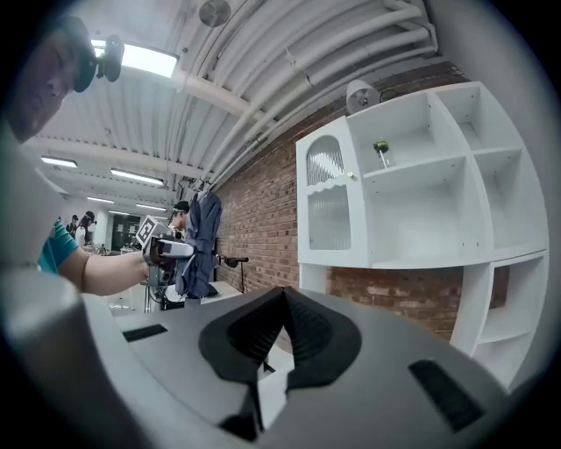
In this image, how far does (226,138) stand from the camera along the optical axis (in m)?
1.312

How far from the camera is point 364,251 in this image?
1.236 feet

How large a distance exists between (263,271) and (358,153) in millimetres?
1198

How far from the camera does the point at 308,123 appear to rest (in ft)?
3.465

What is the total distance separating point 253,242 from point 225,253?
836mm

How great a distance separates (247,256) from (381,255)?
1.306 metres

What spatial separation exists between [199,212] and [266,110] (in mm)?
1760

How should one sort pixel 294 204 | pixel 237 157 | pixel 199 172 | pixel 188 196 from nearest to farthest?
pixel 294 204, pixel 237 157, pixel 199 172, pixel 188 196

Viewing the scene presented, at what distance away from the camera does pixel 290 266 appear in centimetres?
101.0

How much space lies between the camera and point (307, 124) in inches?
42.16

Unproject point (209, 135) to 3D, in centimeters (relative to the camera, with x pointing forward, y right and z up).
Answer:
(164.8, -110.4, 132.1)

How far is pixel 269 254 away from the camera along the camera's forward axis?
3.953 ft

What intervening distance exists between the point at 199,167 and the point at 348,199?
10.154 feet

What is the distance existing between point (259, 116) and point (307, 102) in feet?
2.220

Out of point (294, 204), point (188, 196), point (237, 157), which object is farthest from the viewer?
point (188, 196)

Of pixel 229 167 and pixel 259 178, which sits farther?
pixel 229 167

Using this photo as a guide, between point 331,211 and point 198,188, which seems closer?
point 331,211

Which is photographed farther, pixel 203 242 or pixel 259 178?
pixel 259 178

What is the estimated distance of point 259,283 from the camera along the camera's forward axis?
1.257 m

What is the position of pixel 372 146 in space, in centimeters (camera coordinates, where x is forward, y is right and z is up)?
(56.4, 47.8, 40.6)

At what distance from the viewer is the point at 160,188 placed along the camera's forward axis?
312.6 cm

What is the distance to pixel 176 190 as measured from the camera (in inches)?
137.54

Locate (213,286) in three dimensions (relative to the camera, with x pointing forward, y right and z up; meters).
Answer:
(1.596, -0.938, -0.876)
